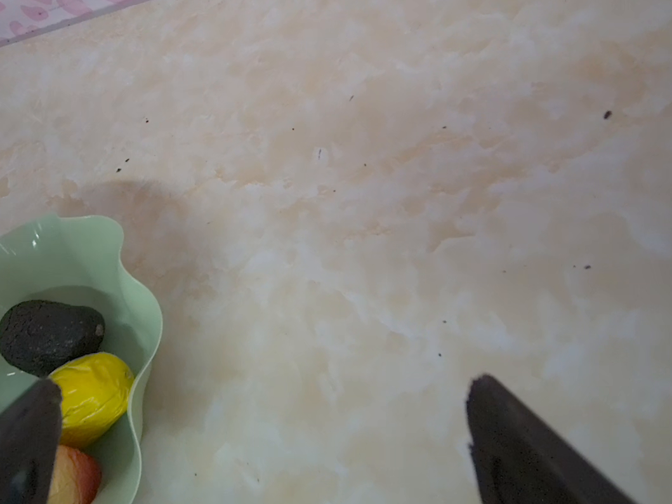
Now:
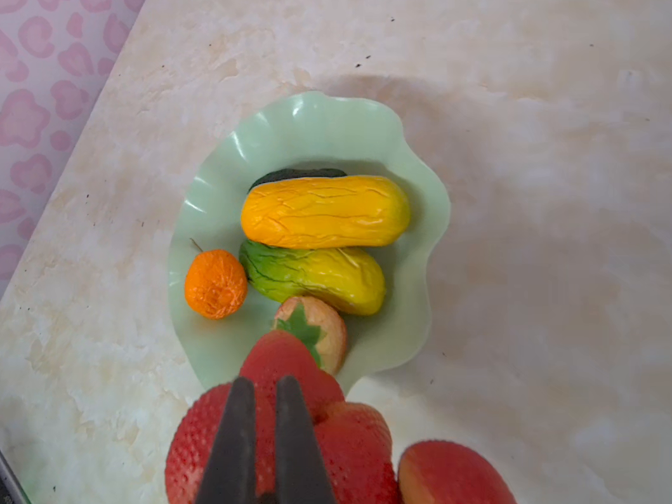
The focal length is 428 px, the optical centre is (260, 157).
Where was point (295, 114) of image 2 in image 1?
[36, 240]
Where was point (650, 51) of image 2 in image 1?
[331, 130]
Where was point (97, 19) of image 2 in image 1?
out of view
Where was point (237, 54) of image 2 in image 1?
[9, 172]
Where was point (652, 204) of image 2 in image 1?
[343, 269]
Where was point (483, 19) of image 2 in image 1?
[216, 113]
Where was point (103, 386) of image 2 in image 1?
out of view
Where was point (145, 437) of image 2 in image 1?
out of view
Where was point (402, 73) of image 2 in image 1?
[155, 174]
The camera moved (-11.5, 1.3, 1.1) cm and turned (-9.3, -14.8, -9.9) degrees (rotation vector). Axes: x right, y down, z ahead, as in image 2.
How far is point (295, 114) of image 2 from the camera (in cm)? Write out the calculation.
Same point in image 1: (36, 240)
Lens distortion: small
Without the rotation = (36, 240) rotated by (9.3, 14.8, 9.9) degrees = (160, 139)
Disparity in x = 160 - 295 = -135 px
Pixels from centre = 160 - 260 = -100 px
Depth = (focal length * move right - pixels from centre * move ahead) / disparity = (428 * (-11.5) - (-100) * 1.1) / (-135) = (-4922 - (-110)) / (-135) = -4812 / (-135) = 35.6 cm
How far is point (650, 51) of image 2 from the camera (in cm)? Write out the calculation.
Same point in image 1: (331, 130)
Lens distortion: small
Without the rotation = (331, 130) rotated by (9.3, 14.8, 9.9) degrees = (466, 78)
Disparity in x = 466 - 650 = -184 px
Pixels from centre = 466 - 260 = 206 px
Depth = (focal length * move right - pixels from centre * move ahead) / disparity = (428 * (-11.5) - 206 * 1.1) / (-184) = (-4922 - 226.6) / (-184) = -5148.6 / (-184) = 28.0 cm
